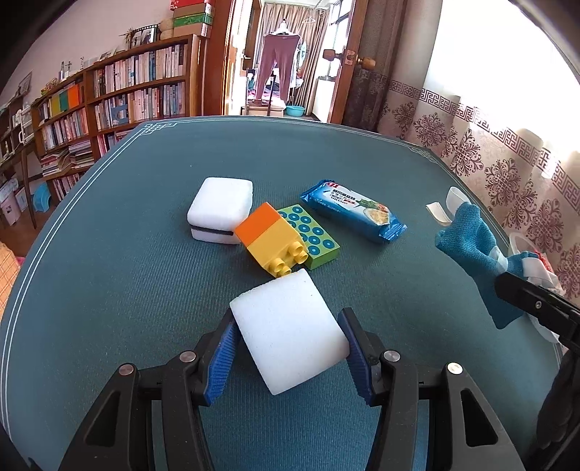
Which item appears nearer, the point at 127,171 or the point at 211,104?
the point at 127,171

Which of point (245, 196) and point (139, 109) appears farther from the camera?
point (139, 109)

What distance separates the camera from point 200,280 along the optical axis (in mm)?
153

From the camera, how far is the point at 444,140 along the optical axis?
0.57 metres

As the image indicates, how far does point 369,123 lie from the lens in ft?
2.80

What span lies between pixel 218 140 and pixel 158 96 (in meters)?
1.17

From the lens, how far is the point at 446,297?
0.17 metres

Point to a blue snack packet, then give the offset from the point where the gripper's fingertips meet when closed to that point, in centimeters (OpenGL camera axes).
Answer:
[353,210], offset (5.7, 7.6, -6.8)

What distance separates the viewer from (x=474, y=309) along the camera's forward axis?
0.17 meters

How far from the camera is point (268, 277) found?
164 mm

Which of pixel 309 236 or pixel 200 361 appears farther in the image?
pixel 309 236

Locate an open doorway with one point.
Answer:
[282,73]

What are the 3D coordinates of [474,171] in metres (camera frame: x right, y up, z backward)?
(0.467, 0.215, -0.399)

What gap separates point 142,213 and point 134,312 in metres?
0.11

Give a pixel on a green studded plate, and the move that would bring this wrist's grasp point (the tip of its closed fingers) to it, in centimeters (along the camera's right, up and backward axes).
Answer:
(312, 235), offset (1.7, 5.0, -4.9)

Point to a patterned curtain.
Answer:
(489,155)

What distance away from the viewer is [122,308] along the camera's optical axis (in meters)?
0.12

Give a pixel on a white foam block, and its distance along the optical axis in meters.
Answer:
(288, 329), 0.097 meters

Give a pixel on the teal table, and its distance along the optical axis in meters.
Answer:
(108,271), 0.141 meters

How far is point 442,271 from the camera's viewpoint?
0.646 ft

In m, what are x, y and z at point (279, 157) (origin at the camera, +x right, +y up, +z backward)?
(-0.018, 0.137, -0.295)

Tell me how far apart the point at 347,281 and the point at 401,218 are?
132 mm

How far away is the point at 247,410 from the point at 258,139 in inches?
14.32
